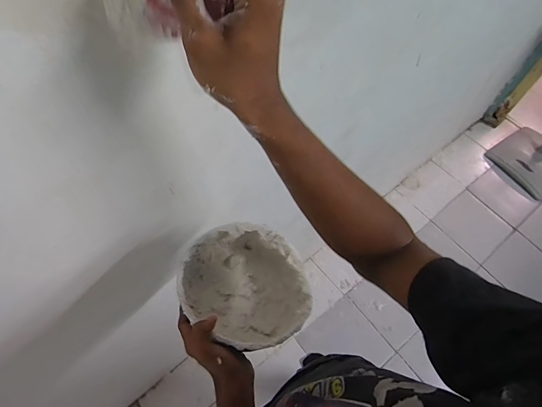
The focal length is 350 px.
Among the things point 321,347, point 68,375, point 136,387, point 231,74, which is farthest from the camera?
point 321,347

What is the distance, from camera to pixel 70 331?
3.268 ft

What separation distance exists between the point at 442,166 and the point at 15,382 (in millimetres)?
1802

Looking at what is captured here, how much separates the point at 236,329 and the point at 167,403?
0.893m

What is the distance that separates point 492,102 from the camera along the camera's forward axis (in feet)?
5.405

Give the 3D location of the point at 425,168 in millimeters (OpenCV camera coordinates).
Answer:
(753, -171, 1683)

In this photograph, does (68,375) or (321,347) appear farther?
(321,347)

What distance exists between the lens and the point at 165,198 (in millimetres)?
528

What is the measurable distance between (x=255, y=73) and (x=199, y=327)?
31.5 centimetres

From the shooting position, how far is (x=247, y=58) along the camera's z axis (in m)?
0.228

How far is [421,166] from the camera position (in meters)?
1.676

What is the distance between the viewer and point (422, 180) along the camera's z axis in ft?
5.503

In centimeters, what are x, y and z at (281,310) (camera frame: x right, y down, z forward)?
(1.6, 16.5, 53.4)

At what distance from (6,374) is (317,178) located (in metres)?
1.003

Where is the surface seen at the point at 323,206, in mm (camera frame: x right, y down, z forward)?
(52, 3, 342)

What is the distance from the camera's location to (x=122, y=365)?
111.2cm

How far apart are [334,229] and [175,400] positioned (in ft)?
3.693

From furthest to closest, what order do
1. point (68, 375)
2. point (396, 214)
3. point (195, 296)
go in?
point (68, 375) → point (195, 296) → point (396, 214)

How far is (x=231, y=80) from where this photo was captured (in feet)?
0.777

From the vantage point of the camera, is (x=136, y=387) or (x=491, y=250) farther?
(x=491, y=250)

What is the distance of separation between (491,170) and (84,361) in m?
1.864

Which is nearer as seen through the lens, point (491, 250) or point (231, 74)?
point (231, 74)

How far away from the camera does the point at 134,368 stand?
3.726 ft
